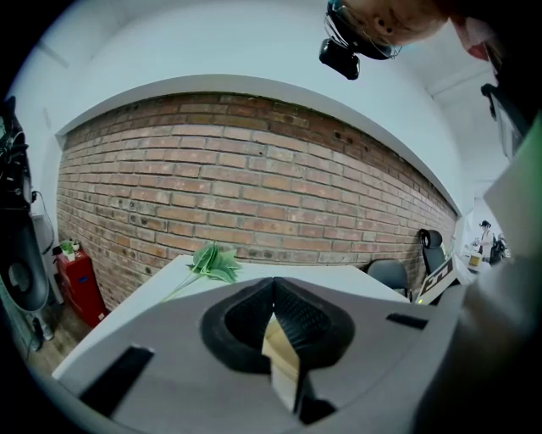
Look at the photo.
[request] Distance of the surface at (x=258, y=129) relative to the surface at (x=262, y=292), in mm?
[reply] Straight line: 547 mm.
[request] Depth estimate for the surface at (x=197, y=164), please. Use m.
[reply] 0.434 m from the camera.
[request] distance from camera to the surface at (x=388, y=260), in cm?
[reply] Maybe 56.0 cm.
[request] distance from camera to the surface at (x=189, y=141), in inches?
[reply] Roughly 16.4 in.
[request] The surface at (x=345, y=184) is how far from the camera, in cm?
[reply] Maybe 52.6 cm.
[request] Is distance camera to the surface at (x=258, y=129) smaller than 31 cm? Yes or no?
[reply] no
